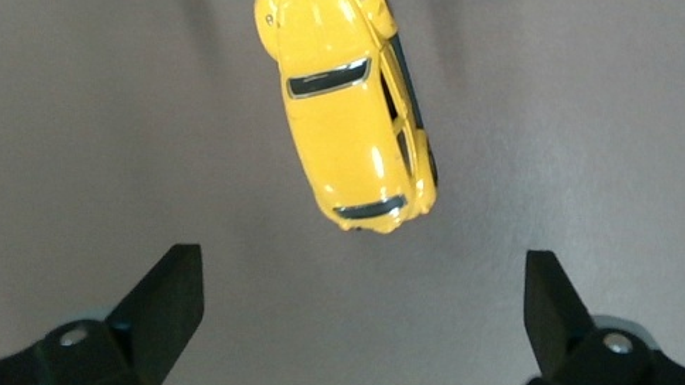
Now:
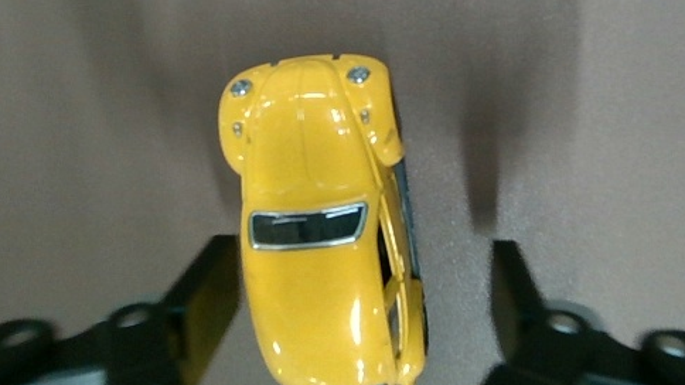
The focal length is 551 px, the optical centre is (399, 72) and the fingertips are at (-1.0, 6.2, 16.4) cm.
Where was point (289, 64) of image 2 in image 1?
out of view
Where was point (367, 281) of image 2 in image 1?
[377, 112]
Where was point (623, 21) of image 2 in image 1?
out of view
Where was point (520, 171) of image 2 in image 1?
[485, 33]
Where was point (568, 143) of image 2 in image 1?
[520, 6]
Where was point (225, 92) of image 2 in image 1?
out of view
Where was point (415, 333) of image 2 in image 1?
[423, 164]
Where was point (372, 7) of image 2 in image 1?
out of view
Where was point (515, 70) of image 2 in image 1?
out of view
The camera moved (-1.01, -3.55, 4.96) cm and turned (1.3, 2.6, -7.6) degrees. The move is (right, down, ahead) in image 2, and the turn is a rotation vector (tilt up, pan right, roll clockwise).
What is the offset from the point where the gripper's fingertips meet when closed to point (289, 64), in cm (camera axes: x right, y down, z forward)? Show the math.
Match in image 1: out of view, so can't triangulate
Depth by eye: about 14.8 cm
Right of the camera = (x - centre x) * depth / focal length = (289 - 399) * 14.8 / 551 = -3.0 cm
Down from the camera = (y - centre y) * depth / focal length = (64 - 72) * 14.8 / 551 = -0.2 cm
Offset = (right, down, depth) - fingertips = (-3.0, -0.2, 14.8) - (-1.0, 6.2, 16.4) = (-2.0, -6.4, -1.6) cm
If I closed now, would that point be between the fingertips? no
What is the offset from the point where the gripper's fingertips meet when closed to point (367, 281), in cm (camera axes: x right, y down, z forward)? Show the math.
Match in image 1: (377, 112)
Lens distortion: small
Without the rotation = (377, 112) rotated by (-1.3, -2.6, 7.6) degrees = (346, 120)
Shift in y = 120 - 281 = -161 px
Pixels from centre = 120 - 72 = 48 px
Depth = (focal length * move down - pixels from centre * move ahead) / shift = (551 * (-3.55) - 48 * 4.96) / (-161) = (-1956.05 - 238.08) / (-161) = -2194.13 / (-161) = 13.6 cm
Right of the camera = (x - centre x) * depth / focal length = (367 - 399) * 13.6 / 551 = -0.8 cm
Down from the camera = (y - centre y) * depth / focal length = (281 - 72) * 13.6 / 551 = 5.2 cm
Offset = (right, down, depth) - fingertips = (-0.8, 5.2, 13.6) - (-1.0, 6.2, 16.4) = (0.2, -1.0, -2.8) cm
If I closed now, would that point be between the fingertips? maybe
